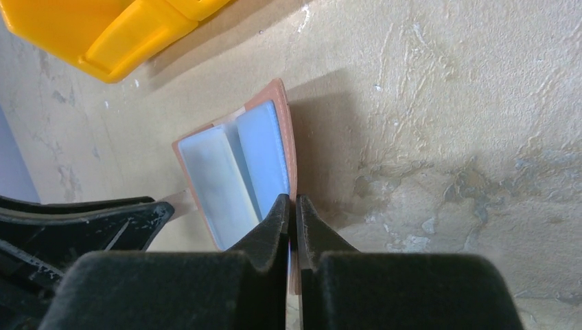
1. Farther one, the spot at pixel column 458, row 89 or the spot at pixel column 295, row 29?
A) the spot at pixel column 458, row 89
B) the spot at pixel column 295, row 29
B
2. Determine whether the spot at pixel column 567, row 282 or the spot at pixel column 197, row 73 is closer to the camera.
A) the spot at pixel column 567, row 282
B) the spot at pixel column 197, row 73
A
3. is the camera less than 9 centimetres away from the spot at pixel column 35, row 36
A) Yes
B) No
B
